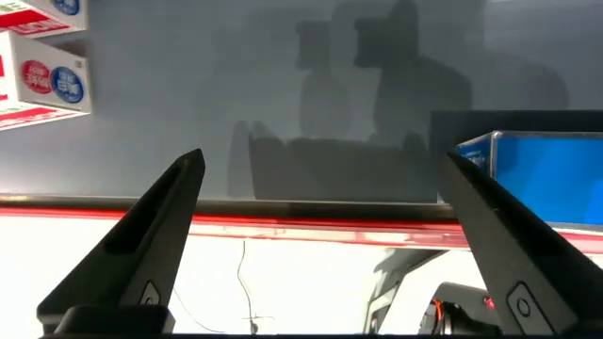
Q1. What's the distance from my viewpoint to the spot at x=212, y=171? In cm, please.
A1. approximately 17.7cm

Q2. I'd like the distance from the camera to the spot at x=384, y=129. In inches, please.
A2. approximately 6.3in

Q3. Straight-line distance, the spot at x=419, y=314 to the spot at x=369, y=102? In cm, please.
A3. approximately 82.3cm

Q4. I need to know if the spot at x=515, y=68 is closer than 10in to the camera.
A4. yes

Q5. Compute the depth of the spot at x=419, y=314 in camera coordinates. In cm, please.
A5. approximately 81.6cm

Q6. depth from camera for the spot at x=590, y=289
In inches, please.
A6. approximately 2.7in

